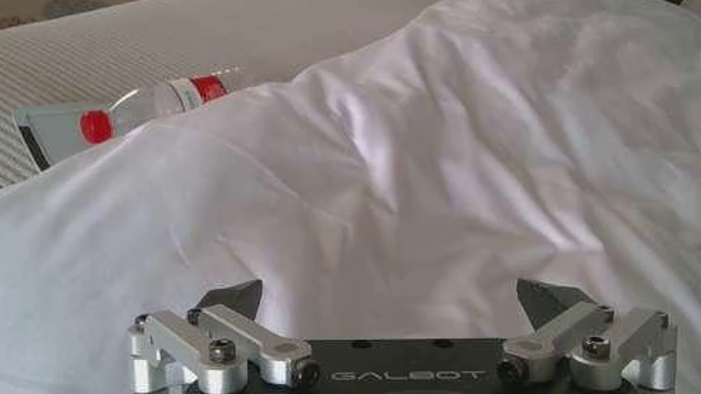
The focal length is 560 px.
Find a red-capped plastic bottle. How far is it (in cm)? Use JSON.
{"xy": [174, 97], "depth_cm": 58.7}
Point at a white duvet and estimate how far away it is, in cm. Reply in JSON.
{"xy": [559, 127], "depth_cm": 56.0}
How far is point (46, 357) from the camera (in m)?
0.20
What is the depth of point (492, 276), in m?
0.35
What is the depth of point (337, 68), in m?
0.54
